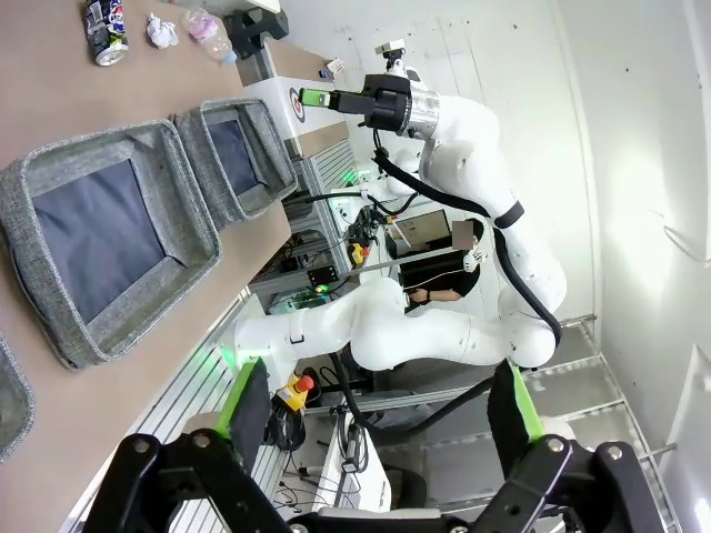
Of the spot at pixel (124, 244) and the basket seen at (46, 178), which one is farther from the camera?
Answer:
The spot at pixel (124, 244)
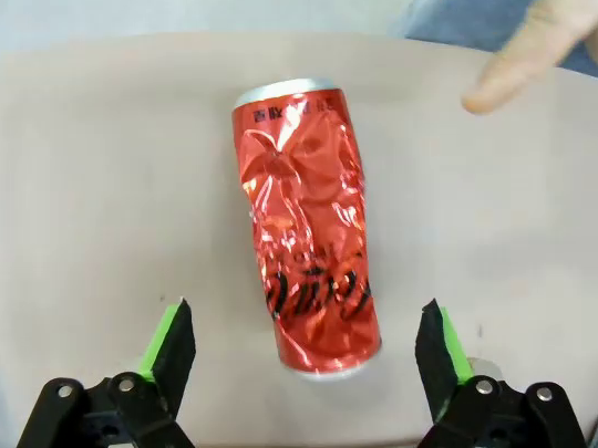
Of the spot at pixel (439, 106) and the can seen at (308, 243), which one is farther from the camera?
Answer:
The spot at pixel (439, 106)
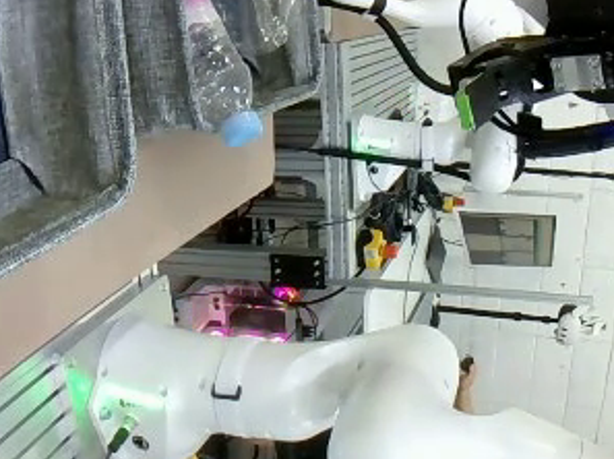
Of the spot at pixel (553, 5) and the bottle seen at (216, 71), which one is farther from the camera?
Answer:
The bottle seen at (216, 71)
